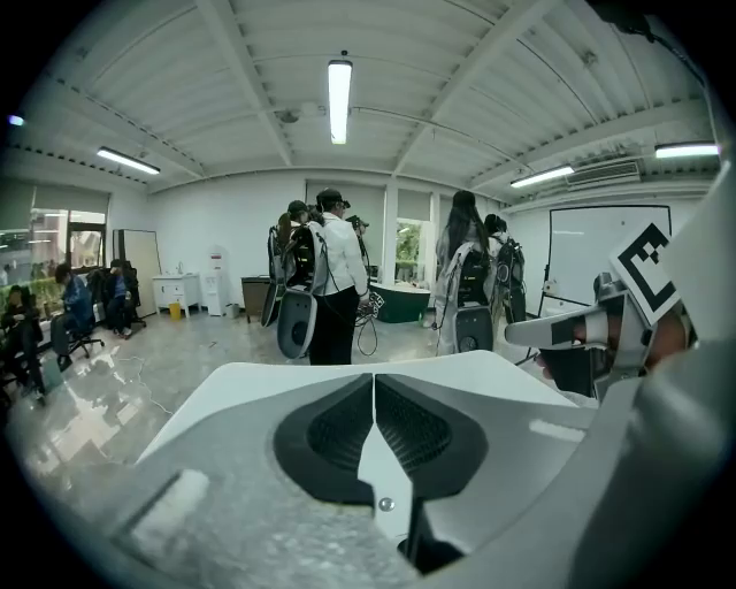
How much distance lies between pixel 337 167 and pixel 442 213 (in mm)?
2250

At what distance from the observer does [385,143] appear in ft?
7.111

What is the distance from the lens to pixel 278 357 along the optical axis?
1.668m

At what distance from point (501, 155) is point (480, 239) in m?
2.480

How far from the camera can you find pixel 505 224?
139.2cm

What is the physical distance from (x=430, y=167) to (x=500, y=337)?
318.4 centimetres

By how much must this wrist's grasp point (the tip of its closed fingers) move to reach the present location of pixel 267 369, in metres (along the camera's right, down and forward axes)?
(-0.482, 0.303, 0.570)

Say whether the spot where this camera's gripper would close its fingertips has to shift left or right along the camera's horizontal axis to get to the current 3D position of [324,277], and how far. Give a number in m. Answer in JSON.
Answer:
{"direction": "left", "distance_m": 0.288}

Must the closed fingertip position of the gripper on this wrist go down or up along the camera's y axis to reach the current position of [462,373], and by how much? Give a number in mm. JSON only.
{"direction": "down", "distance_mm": 329}

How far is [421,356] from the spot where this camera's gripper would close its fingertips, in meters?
1.977

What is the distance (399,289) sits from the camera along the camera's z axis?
282.0cm

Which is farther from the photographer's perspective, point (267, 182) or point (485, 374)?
point (267, 182)

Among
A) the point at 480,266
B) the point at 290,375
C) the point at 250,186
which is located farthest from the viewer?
the point at 250,186

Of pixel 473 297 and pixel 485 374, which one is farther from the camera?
pixel 473 297

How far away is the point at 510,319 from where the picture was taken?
4.270ft

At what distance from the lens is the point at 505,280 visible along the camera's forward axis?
4.142 ft

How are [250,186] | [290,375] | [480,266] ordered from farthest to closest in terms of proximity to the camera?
[250,186], [480,266], [290,375]

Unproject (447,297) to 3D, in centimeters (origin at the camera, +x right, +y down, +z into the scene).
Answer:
(49.6, 3.9, 107.9)

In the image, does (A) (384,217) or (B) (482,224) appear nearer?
(B) (482,224)

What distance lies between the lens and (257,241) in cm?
266.8

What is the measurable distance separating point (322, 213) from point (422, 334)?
6.902 ft

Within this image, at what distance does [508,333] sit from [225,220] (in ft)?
12.532

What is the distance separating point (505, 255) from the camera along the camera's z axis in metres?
1.246

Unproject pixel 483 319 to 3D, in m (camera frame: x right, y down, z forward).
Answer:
(0.762, 0.191, 1.062)

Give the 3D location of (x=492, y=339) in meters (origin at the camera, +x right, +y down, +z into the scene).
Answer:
(0.832, 0.335, 1.035)

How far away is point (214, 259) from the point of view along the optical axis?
2441mm

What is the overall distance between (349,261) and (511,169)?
317.0 cm
